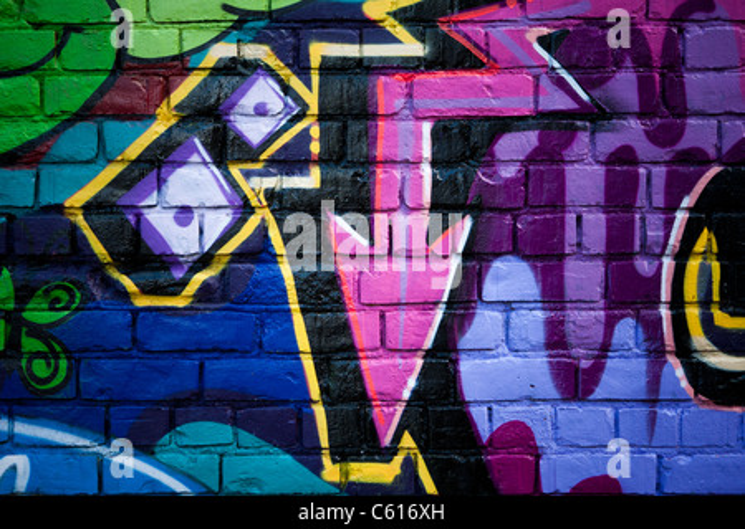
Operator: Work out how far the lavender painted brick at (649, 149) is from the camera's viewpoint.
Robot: about 93.5 cm
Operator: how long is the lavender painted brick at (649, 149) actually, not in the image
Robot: about 21.5 cm
